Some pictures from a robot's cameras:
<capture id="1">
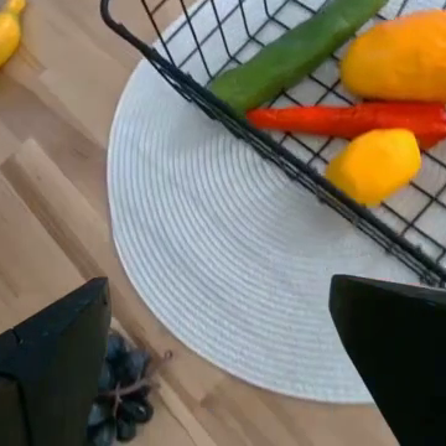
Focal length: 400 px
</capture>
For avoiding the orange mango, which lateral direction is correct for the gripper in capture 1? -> Left
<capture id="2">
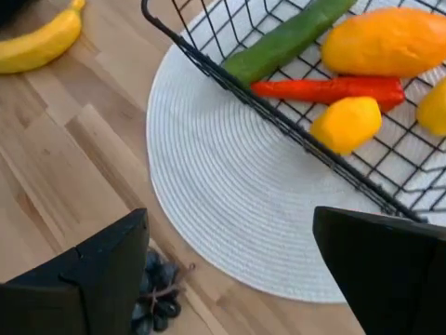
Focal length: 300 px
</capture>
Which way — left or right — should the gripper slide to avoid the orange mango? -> Left
